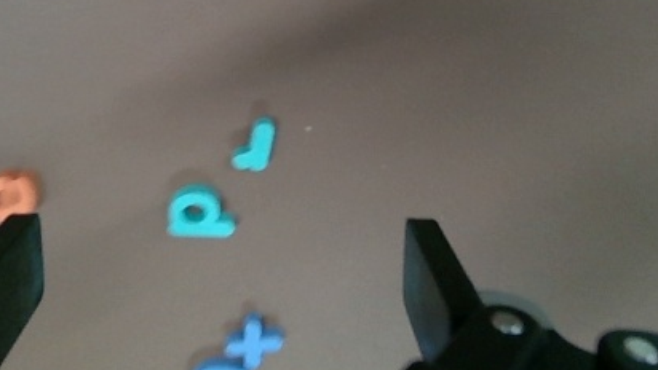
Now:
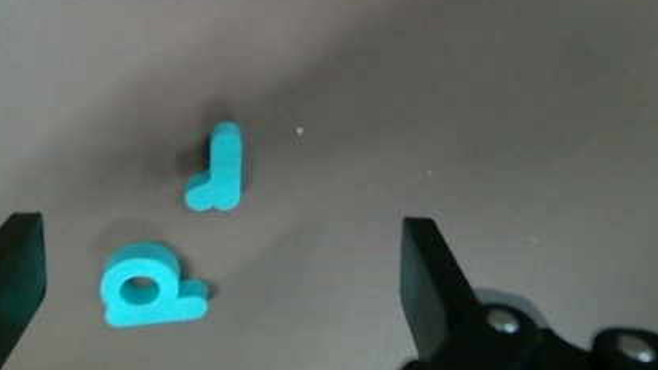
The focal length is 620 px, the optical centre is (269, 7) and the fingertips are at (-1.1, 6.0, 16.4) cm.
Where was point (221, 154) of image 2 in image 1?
[259, 136]
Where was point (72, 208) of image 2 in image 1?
[154, 151]
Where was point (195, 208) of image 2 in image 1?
[237, 167]
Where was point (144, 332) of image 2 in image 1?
[189, 242]
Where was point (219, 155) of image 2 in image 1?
[257, 137]
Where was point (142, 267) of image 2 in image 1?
[197, 199]
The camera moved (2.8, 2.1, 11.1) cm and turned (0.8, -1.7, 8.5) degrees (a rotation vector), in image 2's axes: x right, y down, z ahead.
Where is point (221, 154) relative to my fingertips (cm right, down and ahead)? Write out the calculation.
Same point in image 1: (259, 136)
Lens distortion: small
Without the rotation = (259, 136) rotated by (-0.8, 1.7, -8.5) degrees = (297, 144)
Disparity in x = 297 − 221 = 76 px
Pixels from centre = 297 − 269 = 28 px
Depth = (focal length × move right − pixels from centre × move ahead) / disparity = (620 × 2.8 − 28 × 11.1) / 76 = (1736 − 310.8) / 76 = 1425.2 / 76 = 18.8 cm
Right of the camera = (x − centre x) × depth / focal length = (221 − 269) × 18.8 / 620 = -1.5 cm
Down from the camera = (y − centre y) × depth / focal length = (154 − 7) × 18.8 / 620 = 4.5 cm
Offset = (right, down, depth) − fingertips = (-1.5, 4.5, 18.8) − (-1.1, 6.0, 16.4) = (-0.4, -1.5, 2.4) cm
Would closing now pinch that exact spot? no
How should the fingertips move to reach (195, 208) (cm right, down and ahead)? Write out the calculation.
Same point in image 1: (237, 167)
Lens distortion: small
Without the rotation = (237, 167) rotated by (-0.8, 1.7, -8.5) degrees = (280, 178)
Disparity in x = 280 − 195 = 85 px
Pixels from centre = 280 − 269 = 11 px
Depth = (focal length × move right − pixels from centre × move ahead) / disparity = (620 × 2.8 − 11 × 11.1) / 85 = (1736 − 122.1) / 85 = 1613.9 / 85 = 19.0 cm
Right of the camera = (x − centre x) × depth / focal length = (195 − 269) × 19.0 / 620 = -2.3 cm
Down from the camera = (y − centre y) × depth / focal length = (208 − 7) × 19.0 / 620 = 6.2 cm
Offset = (right, down, depth) − fingertips = (-2.3, 6.2, 19.0) − (-1.1, 6.0, 16.4) = (-1.2, 0.2, 2.6) cm
Would closing now pinch that exact spot? no
